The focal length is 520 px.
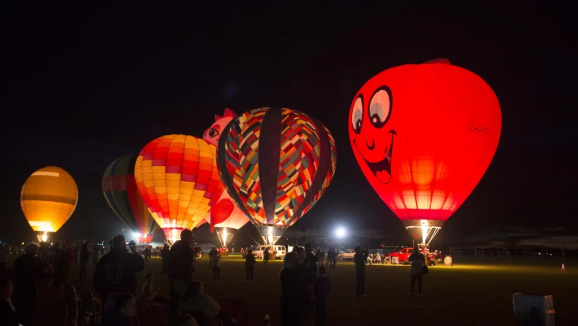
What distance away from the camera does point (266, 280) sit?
21078 millimetres

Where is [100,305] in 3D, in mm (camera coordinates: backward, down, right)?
(-7965, 2193, -2886)

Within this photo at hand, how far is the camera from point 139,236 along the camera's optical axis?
57.0 meters

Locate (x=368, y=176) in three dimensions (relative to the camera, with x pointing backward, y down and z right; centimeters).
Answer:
(-3572, 95, 545)

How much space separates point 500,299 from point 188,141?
33.5m

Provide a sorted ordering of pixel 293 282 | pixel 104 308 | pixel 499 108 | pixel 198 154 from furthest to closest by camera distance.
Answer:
pixel 198 154
pixel 499 108
pixel 293 282
pixel 104 308

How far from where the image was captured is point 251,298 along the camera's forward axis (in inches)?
575

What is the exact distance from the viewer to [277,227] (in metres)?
39.9

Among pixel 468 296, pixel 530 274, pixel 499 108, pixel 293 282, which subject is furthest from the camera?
pixel 499 108

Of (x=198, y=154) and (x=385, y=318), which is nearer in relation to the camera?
(x=385, y=318)

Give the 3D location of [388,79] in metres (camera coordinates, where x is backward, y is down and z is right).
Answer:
(-33.47, -5.40, 6.42)

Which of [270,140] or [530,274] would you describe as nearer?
[530,274]

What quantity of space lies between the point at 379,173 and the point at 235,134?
39.8ft

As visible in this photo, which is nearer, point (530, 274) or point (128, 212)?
point (530, 274)

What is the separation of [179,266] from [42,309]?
6021 millimetres

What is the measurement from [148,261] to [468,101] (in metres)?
25.5

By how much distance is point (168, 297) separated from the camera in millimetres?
15039

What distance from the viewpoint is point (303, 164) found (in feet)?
129

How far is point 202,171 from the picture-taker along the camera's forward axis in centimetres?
4372

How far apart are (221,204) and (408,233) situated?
932 inches

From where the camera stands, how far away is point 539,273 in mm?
29312

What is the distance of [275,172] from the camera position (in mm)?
38656

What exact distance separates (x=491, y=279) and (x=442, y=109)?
12.0m
